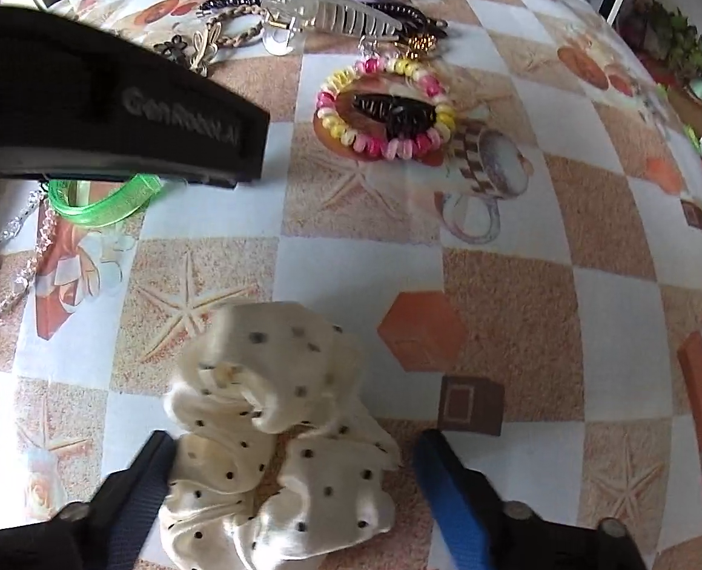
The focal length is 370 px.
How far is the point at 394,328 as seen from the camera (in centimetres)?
13.4

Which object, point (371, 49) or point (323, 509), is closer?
point (323, 509)

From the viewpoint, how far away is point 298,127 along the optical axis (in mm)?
169

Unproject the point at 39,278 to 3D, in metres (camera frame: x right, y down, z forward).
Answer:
(-0.151, -0.009, 0.137)

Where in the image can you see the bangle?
(103, 202)

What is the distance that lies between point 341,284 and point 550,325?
0.286 feet

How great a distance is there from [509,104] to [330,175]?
0.120 metres

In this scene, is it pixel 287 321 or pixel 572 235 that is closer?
pixel 287 321

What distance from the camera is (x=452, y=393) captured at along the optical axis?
12.6 cm

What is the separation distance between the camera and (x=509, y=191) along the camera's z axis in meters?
0.160

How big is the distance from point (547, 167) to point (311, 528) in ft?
0.620

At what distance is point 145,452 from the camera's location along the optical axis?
0.082 metres

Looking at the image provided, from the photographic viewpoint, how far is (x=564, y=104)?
19.0 centimetres

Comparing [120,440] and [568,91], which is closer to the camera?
[120,440]

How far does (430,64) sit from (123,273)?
0.203 meters

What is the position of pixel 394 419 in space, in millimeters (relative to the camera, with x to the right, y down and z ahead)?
(16, 46, 122)

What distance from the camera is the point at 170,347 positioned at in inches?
5.03

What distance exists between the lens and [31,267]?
138mm
